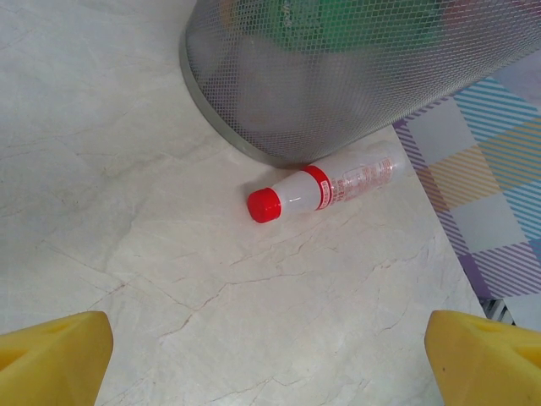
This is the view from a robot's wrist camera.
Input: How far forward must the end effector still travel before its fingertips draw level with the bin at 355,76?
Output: 0.188 m
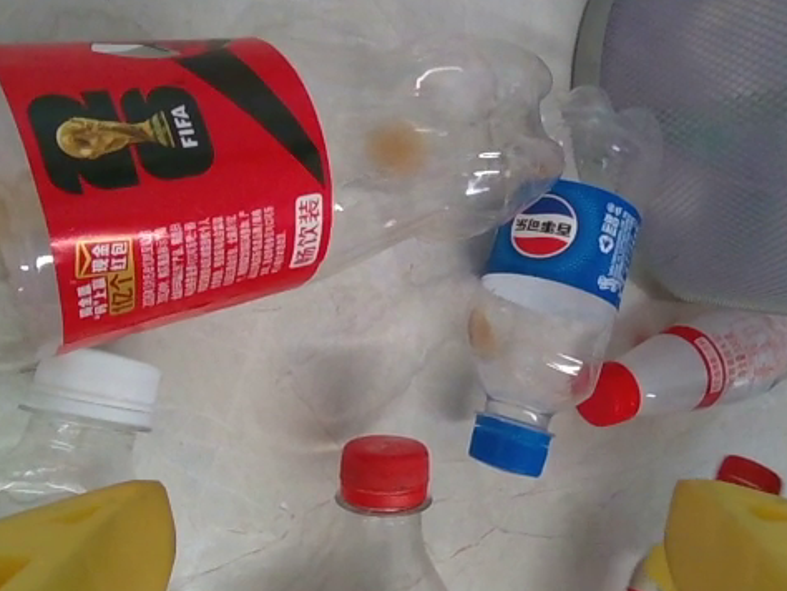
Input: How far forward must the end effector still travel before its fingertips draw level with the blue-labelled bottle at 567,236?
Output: 0.159 m
